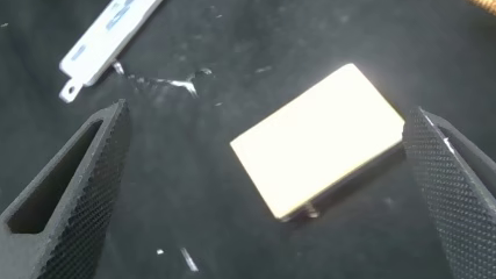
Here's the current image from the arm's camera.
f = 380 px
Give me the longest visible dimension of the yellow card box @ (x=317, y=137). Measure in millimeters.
98 millimeters.
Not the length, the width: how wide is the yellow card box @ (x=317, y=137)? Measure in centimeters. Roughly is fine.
6 centimeters.
